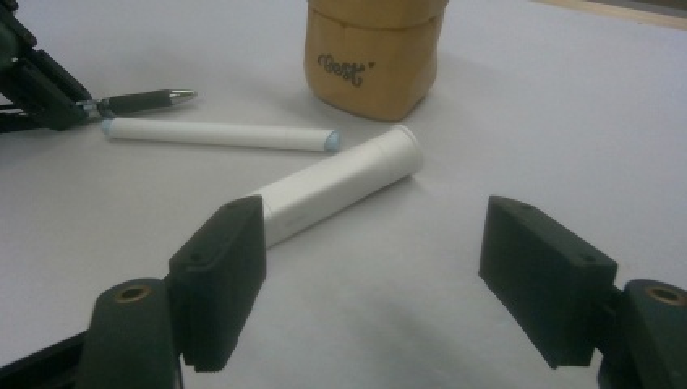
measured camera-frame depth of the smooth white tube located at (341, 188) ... 16 centimetres
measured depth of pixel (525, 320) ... 8 centimetres
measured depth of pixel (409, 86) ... 20 centimetres
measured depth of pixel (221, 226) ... 8 centimetres
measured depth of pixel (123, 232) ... 17 centimetres
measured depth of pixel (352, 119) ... 22 centimetres
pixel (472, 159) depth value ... 20 centimetres
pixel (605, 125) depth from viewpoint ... 21 centimetres
